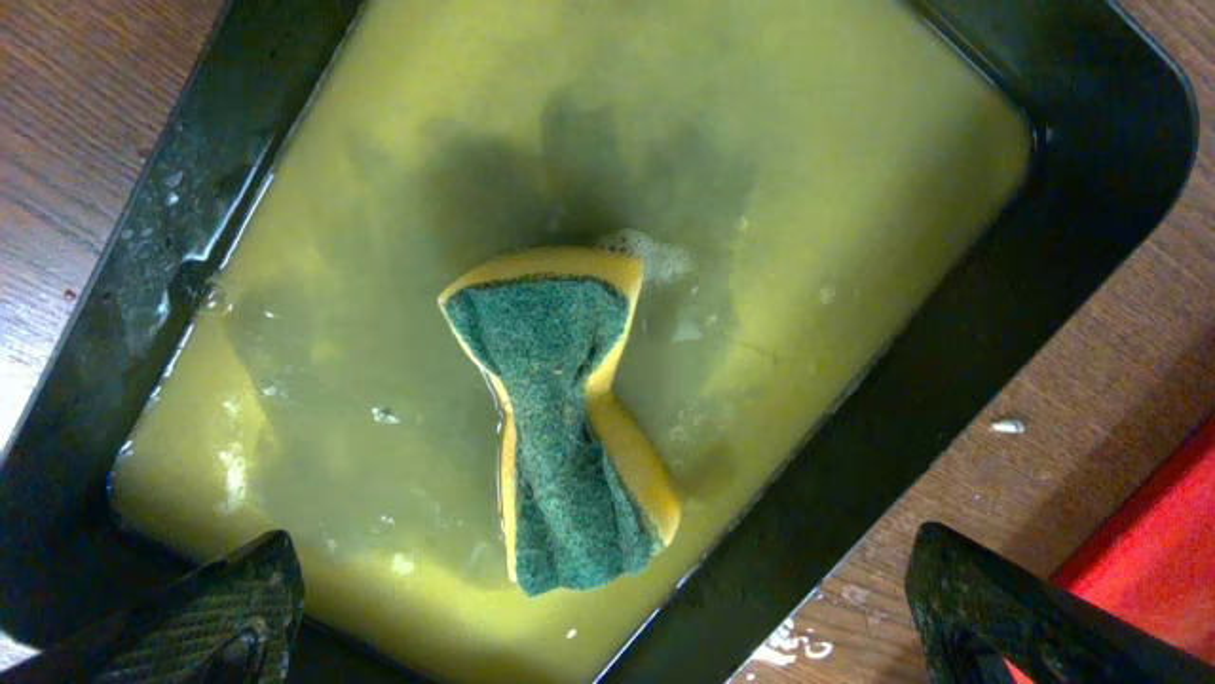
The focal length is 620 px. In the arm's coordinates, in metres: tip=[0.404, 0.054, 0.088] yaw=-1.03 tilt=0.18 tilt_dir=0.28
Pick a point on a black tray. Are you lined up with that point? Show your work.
Black tray: pixel (1094, 84)
Where the gripper would land: (592, 405)
Offset right in the image ≈ 0.117 m
Offset up in the image ≈ 0.079 m
Image right, in the arm's axes = (cos(yaw), sin(yaw)) = (cos(-1.03), sin(-1.03)) = (0.515, -0.857)
Image up, in the arm's axes = (-sin(yaw), cos(yaw)) = (0.857, 0.515)
Move = offset right × image right + offset up × image up = 0.117 × (0.515, -0.857) + 0.079 × (0.857, 0.515) = (0.128, -0.060) m
Goal = tip + move = (0.404, 0.054) + (0.128, -0.060) = (0.532, -0.006) m
Distance to move = √(0.128² + (-0.060)²) = 0.141 m
Lined up (within 0.02 m)? 0.141 ≥ 0.02, so no
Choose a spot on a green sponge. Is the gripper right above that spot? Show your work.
Green sponge: pixel (538, 310)
Where the gripper would land: (592, 405)
Offset right in the image ≈ -0.013 m
Offset up in the image ≈ 0.025 m
Image right, in the arm's axes = (cos(yaw), sin(yaw)) = (cos(-1.03), sin(-1.03)) = (0.515, -0.857)
Image up, in the arm's axes = (-sin(yaw), cos(yaw)) = (0.857, 0.515)
Move = offset right × image right + offset up × image up = -0.013 × (0.515, -0.857) + 0.025 × (0.857, 0.515) = (0.015, 0.024) m
Goal = tip + move = (0.404, 0.054) + (0.015, 0.024) = (0.419, 0.078) m
Distance to move = √(0.015² + 0.024²) = 0.028 m
Lined up (within 0.02 m)? 0.028 ≥ 0.02, so no
